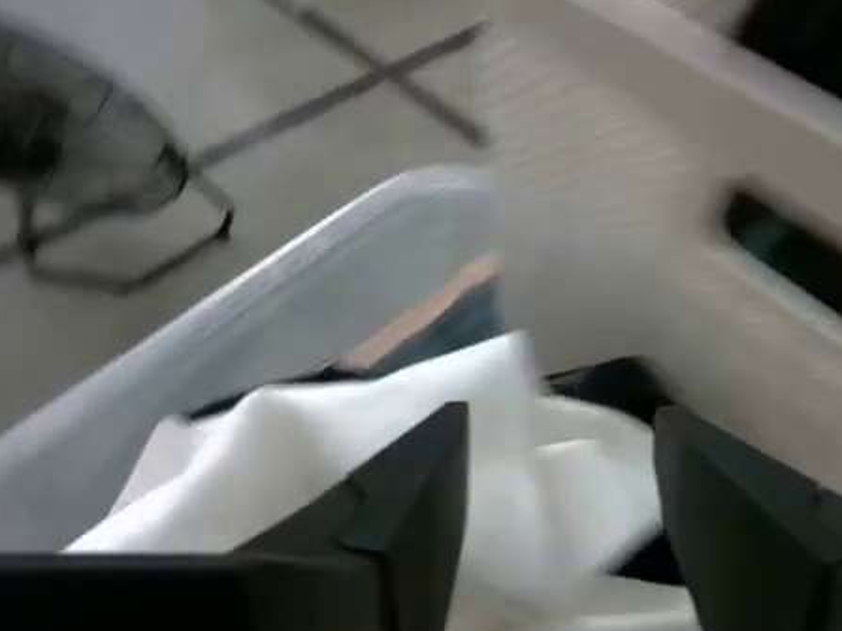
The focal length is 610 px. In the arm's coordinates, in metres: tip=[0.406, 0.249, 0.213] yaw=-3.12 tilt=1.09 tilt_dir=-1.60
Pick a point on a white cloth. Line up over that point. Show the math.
White cloth: pixel (234, 469)
Where the gripper would land: (538, 531)
Offset right in the image ≈ -0.065 m
Offset up in the image ≈ 0.004 m
Image right, in the arm's axes = (cos(yaw), sin(yaw)) = (cos(-3.12), sin(-3.12)) = (-1.000, -0.022)
Image up, in the arm's axes = (-sin(yaw), cos(yaw)) = (0.022, -1.000)
Move = offset right · image right + offset up · image up = -0.065 · (-1.000, -0.022) + 0.004 · (0.022, -1.000) = (0.065, -0.003) m
Target = tip + move = (0.406, 0.249) + (0.065, -0.003) = (0.471, 0.246) m
Length of the move = √(0.065² + (-0.003)²) = 0.065 m
Lined up already (within 0.02 m)? 0.065 ≥ 0.02, so no
